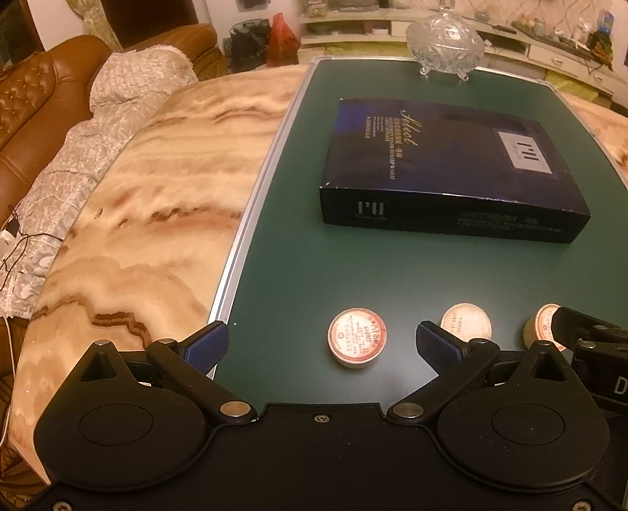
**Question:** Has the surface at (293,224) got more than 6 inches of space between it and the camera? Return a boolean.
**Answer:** true

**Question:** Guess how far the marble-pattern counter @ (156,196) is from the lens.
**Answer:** approx. 36 centimeters

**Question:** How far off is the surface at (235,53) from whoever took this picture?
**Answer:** approx. 154 centimeters

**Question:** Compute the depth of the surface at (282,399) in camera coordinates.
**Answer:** approx. 19 centimeters

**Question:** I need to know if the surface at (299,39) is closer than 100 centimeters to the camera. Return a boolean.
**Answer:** false

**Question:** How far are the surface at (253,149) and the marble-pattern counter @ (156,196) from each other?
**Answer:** approx. 15 centimeters

